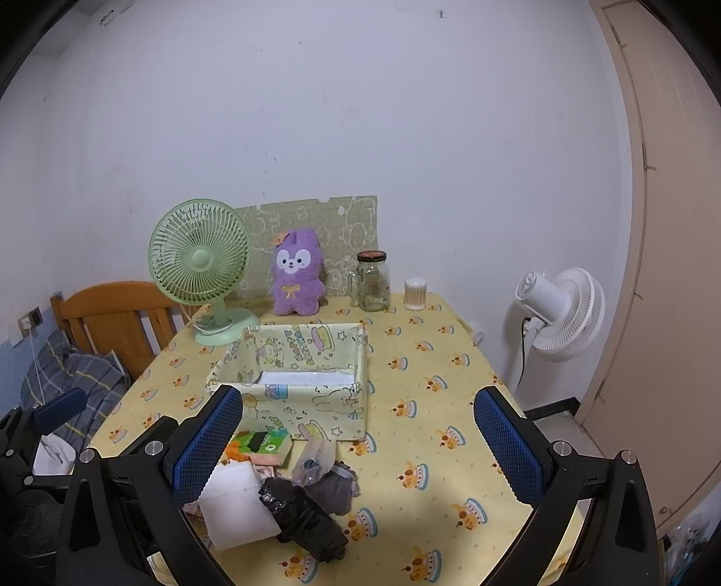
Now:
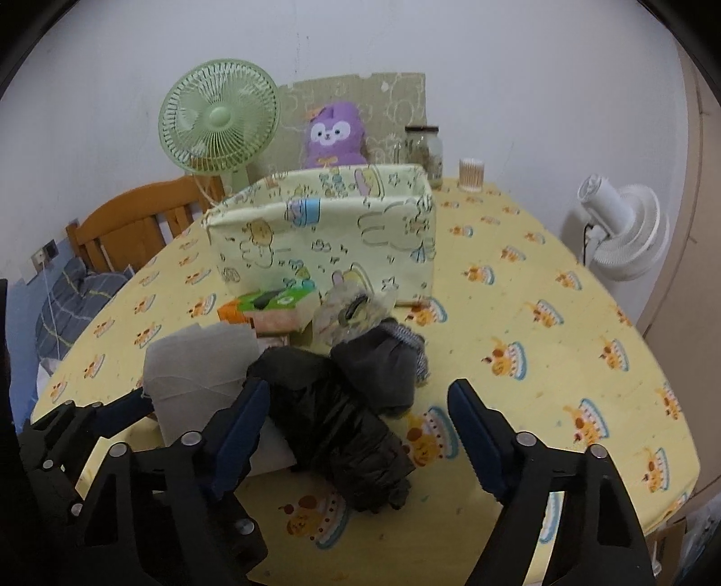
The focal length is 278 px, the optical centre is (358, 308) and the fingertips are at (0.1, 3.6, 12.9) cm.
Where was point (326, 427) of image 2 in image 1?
[300, 520]
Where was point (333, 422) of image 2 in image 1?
[304, 518]
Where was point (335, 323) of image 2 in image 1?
[301, 468]
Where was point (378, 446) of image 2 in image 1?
[327, 531]
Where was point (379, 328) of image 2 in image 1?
[327, 472]
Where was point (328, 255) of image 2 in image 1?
[294, 415]
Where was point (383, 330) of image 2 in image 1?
[329, 470]
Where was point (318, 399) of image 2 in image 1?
[297, 507]
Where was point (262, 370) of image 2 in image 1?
[265, 496]
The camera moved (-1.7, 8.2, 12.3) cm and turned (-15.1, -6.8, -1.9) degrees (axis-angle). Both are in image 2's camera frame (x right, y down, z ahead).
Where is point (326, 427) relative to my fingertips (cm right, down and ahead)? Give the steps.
Same point in image 1: (300, 520)
Lens distortion: too large to triangulate
Depth by eye ≈ 12.5 cm
Right of the camera ≈ -1.6 cm
Down from the camera ≈ 5.7 cm
Offset = (right, down, depth) − fingertips = (-1.6, 5.7, 12.5) − (0.1, 3.6, 12.9) = (-1.7, 2.1, -0.4) cm
Is that point where the fingertips would close? no
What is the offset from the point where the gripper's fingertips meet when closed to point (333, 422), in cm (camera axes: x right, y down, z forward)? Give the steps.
Same point in image 1: (304, 518)
Lens distortion: too large to triangulate
Depth by eye ≈ 12.6 cm
Right of the camera ≈ -1.2 cm
Down from the camera ≈ 5.5 cm
Offset = (right, down, depth) − fingertips = (-1.2, 5.5, 12.6) − (0.1, 3.6, 12.9) = (-1.3, 1.9, -0.3) cm
Is that point where the fingertips would close? maybe
